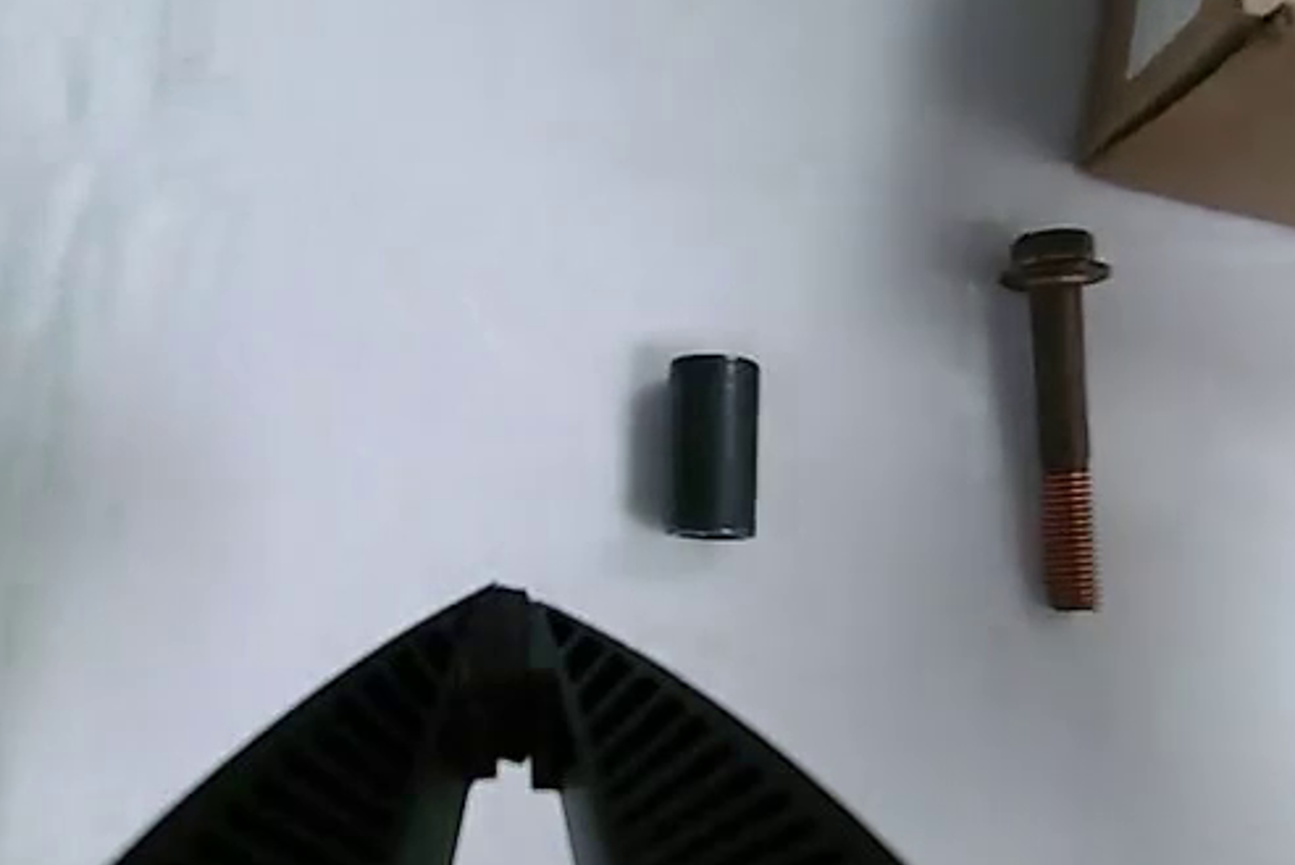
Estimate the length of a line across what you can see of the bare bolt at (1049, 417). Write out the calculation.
Actual size ≈ 7.3 cm
Edge pixels: (1043, 592), (1057, 229)
Size in the image = √((1057 - 1043)² + (592 - 229)²) = 363 px
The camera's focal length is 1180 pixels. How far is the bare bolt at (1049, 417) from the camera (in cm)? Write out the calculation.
Depth = focal length · actual size / size in the image = 1180 · 7.3 / 363 = 23.7 cm
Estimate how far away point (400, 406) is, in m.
0.24
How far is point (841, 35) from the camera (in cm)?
26.2
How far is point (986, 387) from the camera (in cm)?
24.8
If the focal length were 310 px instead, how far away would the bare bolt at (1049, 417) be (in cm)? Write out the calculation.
Depth = focal length · actual size / size in the image = 310 · 7.3 / 363 = 6.2 cm
